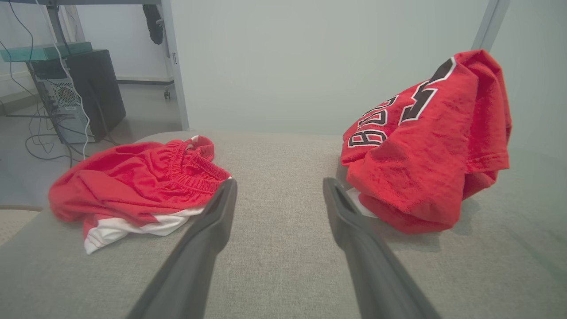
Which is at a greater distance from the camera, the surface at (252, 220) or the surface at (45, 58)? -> surface at (45, 58)
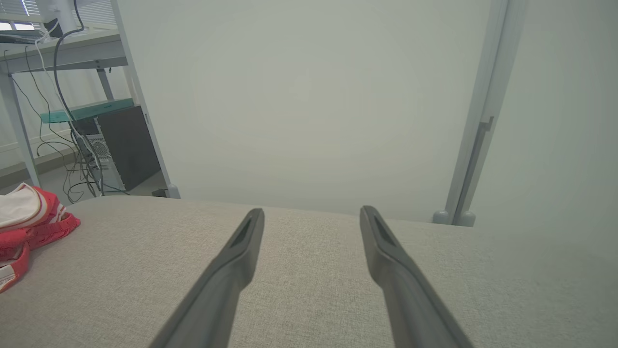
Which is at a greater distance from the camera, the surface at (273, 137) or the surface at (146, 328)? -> surface at (273, 137)
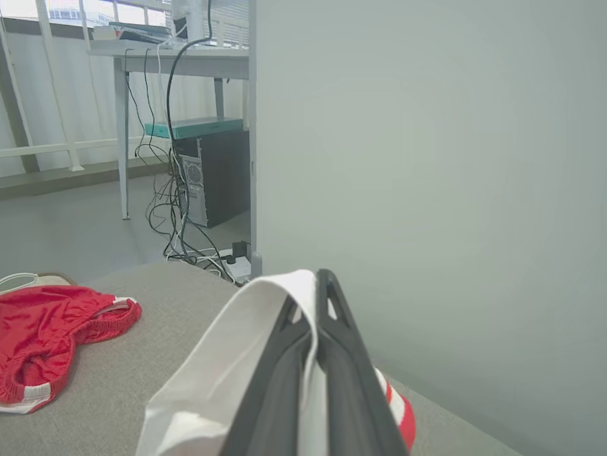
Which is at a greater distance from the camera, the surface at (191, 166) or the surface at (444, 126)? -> surface at (191, 166)
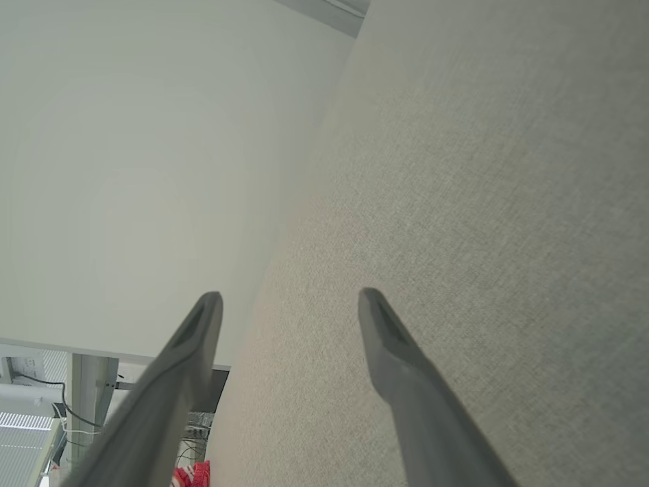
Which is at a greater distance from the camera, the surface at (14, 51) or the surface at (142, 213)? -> surface at (142, 213)
